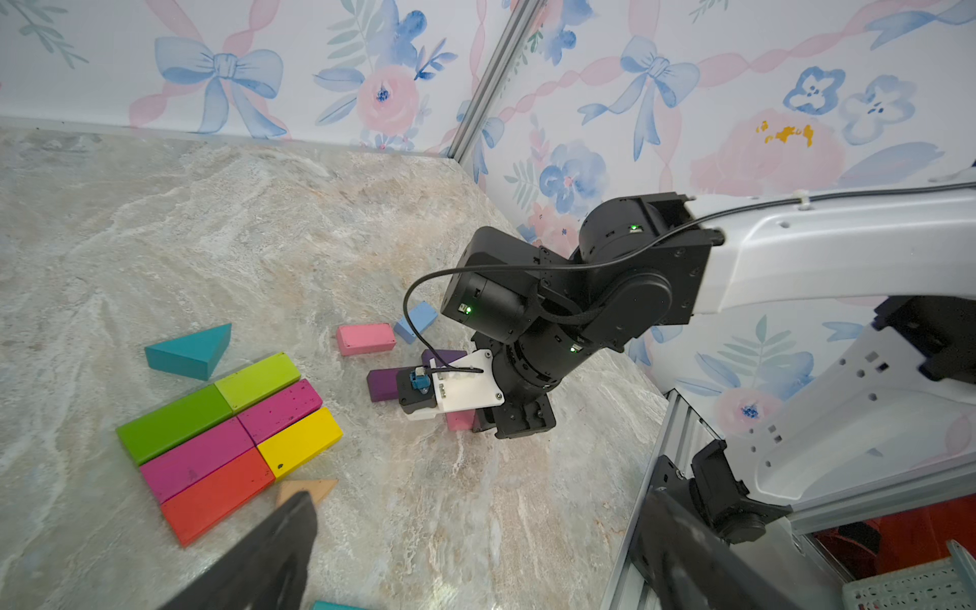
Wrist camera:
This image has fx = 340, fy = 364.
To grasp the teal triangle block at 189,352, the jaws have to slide left.
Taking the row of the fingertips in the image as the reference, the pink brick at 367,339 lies above it.
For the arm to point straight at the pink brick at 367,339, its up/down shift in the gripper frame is 11.2 cm down.
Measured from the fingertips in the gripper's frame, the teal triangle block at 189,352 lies 23.2 cm left, 6.3 cm down and 16.7 cm forward.
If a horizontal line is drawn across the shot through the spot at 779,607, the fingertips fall above it.
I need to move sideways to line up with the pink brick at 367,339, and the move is 12.7 cm left.
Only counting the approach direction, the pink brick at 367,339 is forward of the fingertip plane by 26.5 cm.
